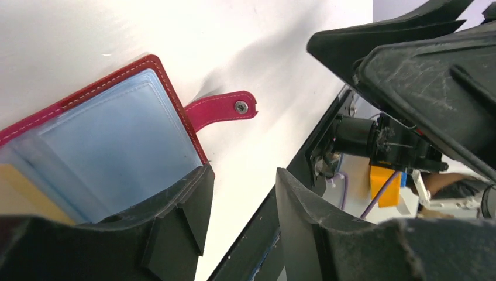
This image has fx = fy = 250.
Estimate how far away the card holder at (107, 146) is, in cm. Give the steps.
Actual span ~ 8.6 cm
Opposite edges: (35, 184), (183, 108)
Apparent span = sqrt((183 - 35)**2 + (184 - 108)**2) = 166 px
Depth = focal length * actual span / apparent span = 250 * 8.6 / 166 = 13.0 cm
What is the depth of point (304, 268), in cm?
7.2
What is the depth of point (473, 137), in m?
0.115
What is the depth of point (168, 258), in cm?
7.7
